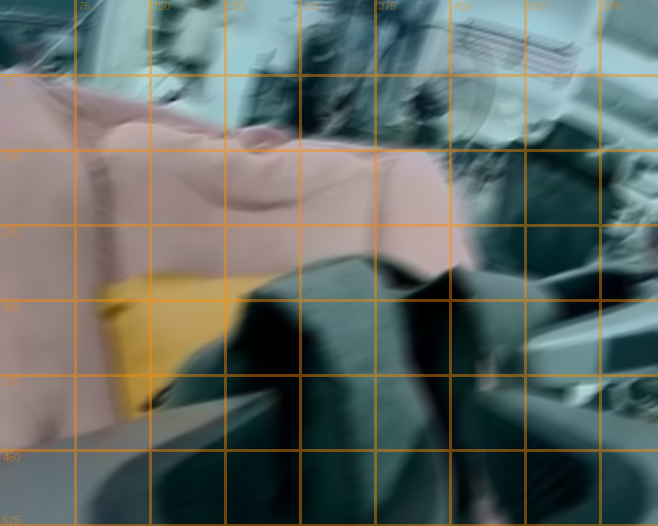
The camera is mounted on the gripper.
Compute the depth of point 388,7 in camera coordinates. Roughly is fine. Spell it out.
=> fourteen feet
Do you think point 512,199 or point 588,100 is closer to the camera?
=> point 512,199
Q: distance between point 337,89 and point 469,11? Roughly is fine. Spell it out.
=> thirteen feet
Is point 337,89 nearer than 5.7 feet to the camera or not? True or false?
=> false
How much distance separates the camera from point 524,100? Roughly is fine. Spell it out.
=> sixteen feet
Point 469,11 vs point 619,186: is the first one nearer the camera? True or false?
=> false
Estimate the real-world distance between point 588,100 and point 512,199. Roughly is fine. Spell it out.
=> three feet
